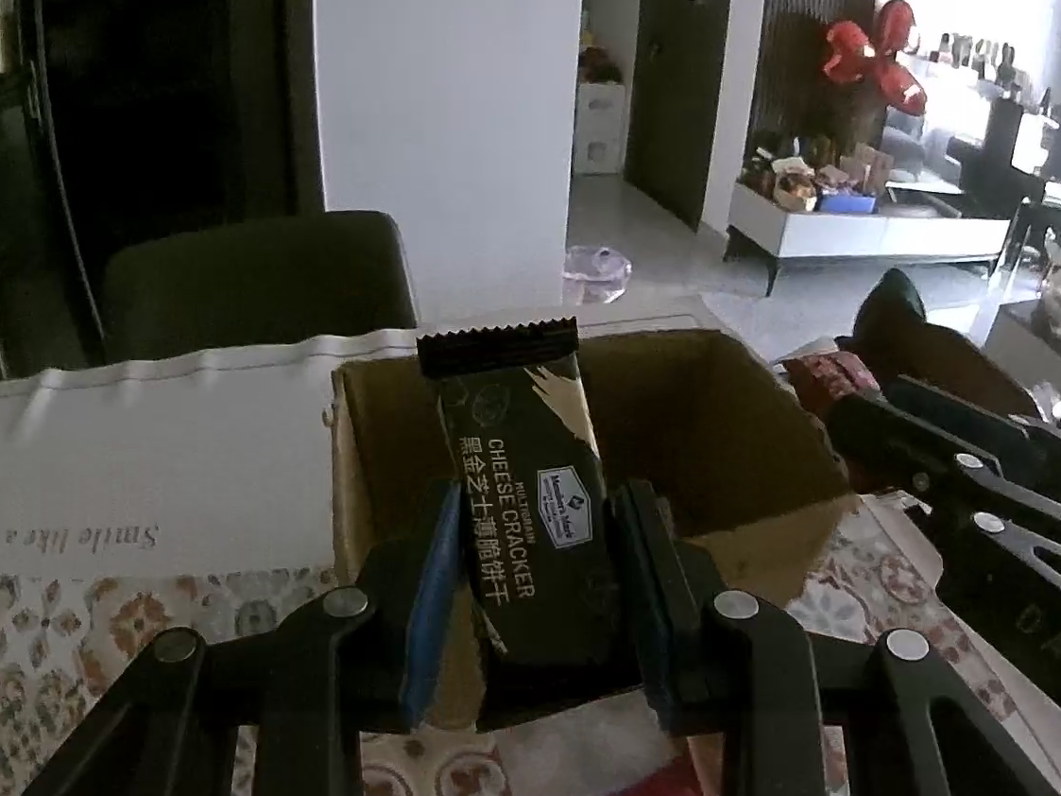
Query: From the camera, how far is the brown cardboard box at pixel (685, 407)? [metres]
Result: 0.376 metres
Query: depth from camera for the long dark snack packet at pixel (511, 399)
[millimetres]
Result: 134 millimetres
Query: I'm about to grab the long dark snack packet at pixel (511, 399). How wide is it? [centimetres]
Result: 3.0 centimetres
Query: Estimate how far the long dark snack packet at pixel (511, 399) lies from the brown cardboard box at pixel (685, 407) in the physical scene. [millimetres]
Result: 264 millimetres
